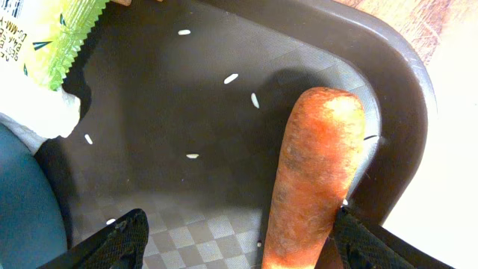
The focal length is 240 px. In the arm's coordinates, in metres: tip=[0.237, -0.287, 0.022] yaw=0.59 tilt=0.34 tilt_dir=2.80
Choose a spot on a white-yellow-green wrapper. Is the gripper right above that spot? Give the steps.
White-yellow-green wrapper: pixel (45, 25)
Where the gripper would land: (250, 192)
Gap right in the image ≈ -0.079 m
Gap up in the image ≈ 0.074 m
Image right, in the arm's axes = (cos(yaw), sin(yaw)) = (cos(0.59), sin(0.59)) = (0.831, 0.556)
Image up, in the arm's axes = (-sin(yaw), cos(yaw)) = (-0.556, 0.831)
Move = gap right * image right + gap up * image up = -0.079 * (0.831, 0.556) + 0.074 * (-0.556, 0.831) = (-0.107, 0.018) m
Target = tip + move = (0.237, -0.287) + (-0.107, 0.018) = (0.130, -0.269) m
Length of the move = sqrt((-0.107)^2 + 0.018^2) = 0.109 m
Lined up (within 0.02 m)? 0.109 >= 0.02, so no
